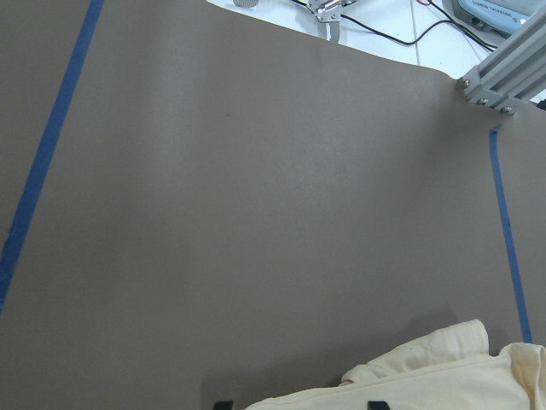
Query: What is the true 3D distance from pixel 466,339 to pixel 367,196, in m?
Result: 0.135 m
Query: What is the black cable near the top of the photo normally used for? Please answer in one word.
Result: Connecting
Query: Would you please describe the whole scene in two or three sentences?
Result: A plain brownish-grey tabletop fills most of the view, with a blue stripe along the left and another along the right. A piece of cream fabric lies at the bottom right, with the dark tips of the gripper just visible at the bottom edge. Beyond the far edge of the table there are cables, metal parts and a silver-grey metal bar against a white background.
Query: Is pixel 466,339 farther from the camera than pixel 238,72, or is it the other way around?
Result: pixel 238,72
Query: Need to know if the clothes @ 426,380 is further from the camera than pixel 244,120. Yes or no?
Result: no
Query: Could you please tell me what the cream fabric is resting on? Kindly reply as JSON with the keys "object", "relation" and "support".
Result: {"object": "cream fabric", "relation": "on", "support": "brownish-grey tabletop"}
